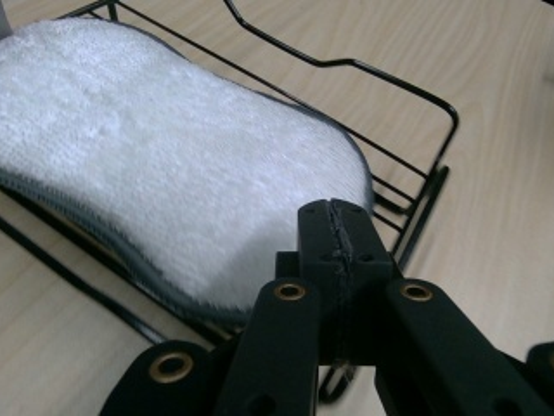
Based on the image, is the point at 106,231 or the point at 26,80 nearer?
the point at 106,231

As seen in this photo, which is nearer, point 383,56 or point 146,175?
point 146,175

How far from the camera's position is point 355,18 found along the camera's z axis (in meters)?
0.296

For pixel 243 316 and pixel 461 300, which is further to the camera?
pixel 461 300

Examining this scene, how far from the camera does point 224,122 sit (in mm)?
172

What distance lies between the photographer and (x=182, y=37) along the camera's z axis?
24.8cm

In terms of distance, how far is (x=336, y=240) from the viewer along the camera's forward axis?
87 millimetres

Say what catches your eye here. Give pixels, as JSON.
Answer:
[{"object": "low black wire rack", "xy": [438, 174]}]

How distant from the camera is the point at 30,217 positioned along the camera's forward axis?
168 mm

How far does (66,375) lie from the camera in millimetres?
137

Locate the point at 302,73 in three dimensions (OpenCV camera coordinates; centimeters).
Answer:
(1.7, -8.9, 24.8)

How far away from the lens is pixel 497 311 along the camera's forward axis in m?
0.174

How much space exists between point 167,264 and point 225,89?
3.63 inches

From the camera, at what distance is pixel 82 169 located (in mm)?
151

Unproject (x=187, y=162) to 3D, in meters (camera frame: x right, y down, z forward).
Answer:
(-0.037, -0.019, 0.157)

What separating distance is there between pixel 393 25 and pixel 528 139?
5.44 inches

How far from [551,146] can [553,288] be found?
115 mm

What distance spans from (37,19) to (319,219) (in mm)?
245
